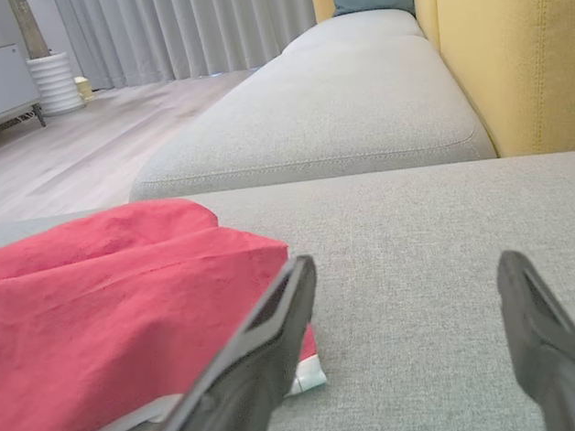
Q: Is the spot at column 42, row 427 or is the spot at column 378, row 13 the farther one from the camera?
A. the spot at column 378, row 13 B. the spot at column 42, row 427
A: A.
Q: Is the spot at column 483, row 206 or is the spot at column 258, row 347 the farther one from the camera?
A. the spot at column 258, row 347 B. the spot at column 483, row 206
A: B.
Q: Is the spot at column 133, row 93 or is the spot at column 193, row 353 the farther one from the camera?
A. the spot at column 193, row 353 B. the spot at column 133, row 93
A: B.
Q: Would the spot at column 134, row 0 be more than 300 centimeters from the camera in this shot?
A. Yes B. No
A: A.
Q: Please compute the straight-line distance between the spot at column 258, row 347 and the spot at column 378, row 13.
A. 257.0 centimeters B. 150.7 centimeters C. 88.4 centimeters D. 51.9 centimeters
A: A.
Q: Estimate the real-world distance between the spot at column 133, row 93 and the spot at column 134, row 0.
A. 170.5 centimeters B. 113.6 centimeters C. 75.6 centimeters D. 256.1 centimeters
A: C.
